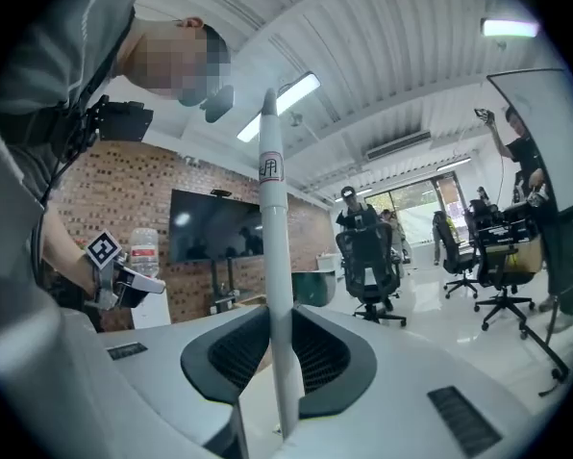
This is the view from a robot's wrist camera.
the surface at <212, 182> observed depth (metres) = 2.22
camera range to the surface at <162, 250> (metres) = 1.45
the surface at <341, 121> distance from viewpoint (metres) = 2.21
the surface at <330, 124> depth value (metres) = 2.35
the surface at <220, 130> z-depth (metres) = 2.14
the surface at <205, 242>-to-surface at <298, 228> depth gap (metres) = 2.49
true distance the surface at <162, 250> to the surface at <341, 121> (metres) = 3.48
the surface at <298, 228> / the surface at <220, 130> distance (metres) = 2.98
